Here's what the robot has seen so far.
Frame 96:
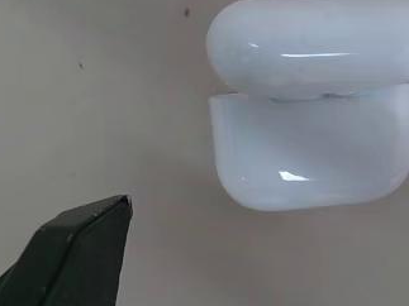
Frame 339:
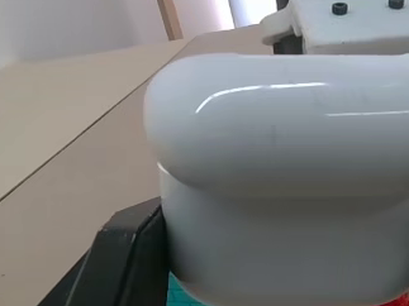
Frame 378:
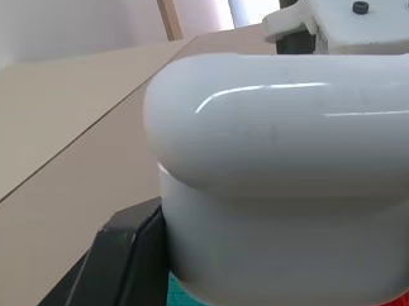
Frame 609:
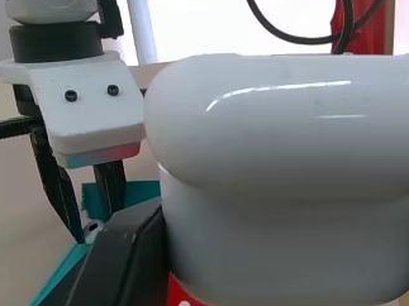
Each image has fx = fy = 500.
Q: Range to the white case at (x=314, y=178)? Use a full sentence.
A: The white case at (x=314, y=178) lies at roughly 7.5 cm from the camera.
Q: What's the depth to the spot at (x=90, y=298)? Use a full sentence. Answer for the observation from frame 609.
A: The spot at (x=90, y=298) appears at a camera distance of 6.6 cm.
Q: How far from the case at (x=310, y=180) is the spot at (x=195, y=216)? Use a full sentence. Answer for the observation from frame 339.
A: The distance from the spot at (x=195, y=216) to the case at (x=310, y=180) is 2.2 cm.
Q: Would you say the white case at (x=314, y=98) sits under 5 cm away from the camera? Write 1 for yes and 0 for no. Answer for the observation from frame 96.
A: 0
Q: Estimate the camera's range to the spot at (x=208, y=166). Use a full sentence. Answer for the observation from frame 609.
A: From the look of it, the spot at (x=208, y=166) is 7.5 cm from the camera.
